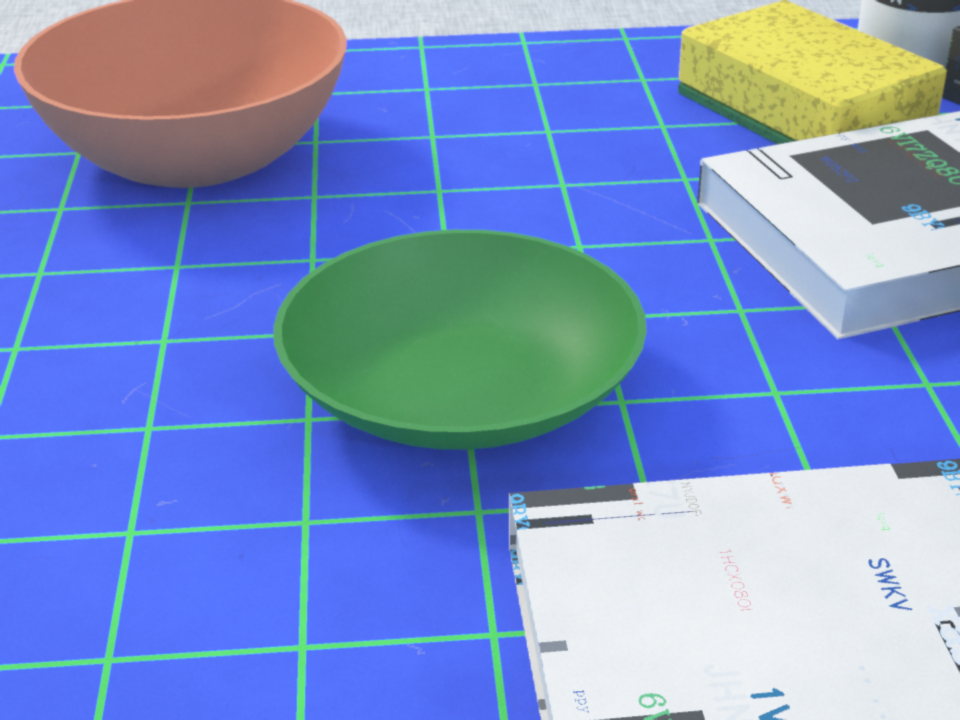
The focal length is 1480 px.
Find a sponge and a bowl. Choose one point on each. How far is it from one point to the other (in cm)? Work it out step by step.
Sponge: pixel (803, 74), depth: about 69.3 cm
Bowl: pixel (183, 79), depth: about 74.1 cm
Difference in the image plane: about 30.0 cm
Depth difference = 74.1 - 69.3 = 4.8 cm
Distance = sqrt(difference in the image plane^2 + depth difference^2) = sqrt(30.0^2 + 4.8^2) = 30.4 cm
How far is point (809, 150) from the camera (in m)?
0.655
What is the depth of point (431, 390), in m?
0.538
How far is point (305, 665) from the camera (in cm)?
43.2
